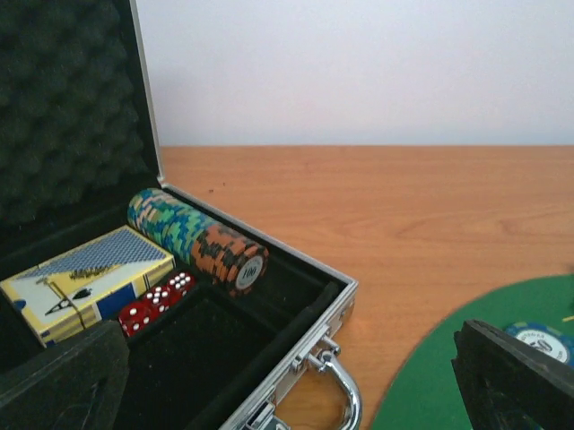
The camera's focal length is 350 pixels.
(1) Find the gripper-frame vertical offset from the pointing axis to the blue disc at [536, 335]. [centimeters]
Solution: 9.0 cm down
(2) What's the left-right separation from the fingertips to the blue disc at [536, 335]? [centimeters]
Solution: 15.8 cm right
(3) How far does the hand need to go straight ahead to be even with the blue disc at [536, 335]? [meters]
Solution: 0.099 m
